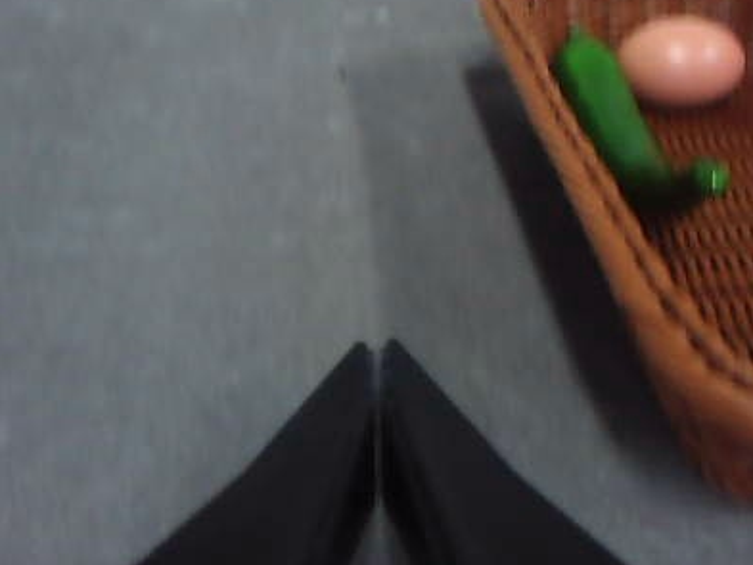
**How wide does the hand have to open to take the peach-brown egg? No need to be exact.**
about 57 millimeters

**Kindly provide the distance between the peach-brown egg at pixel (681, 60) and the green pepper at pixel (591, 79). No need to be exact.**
about 49 millimeters

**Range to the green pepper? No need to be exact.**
about 385 millimeters

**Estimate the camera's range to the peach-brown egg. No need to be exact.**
about 401 millimeters

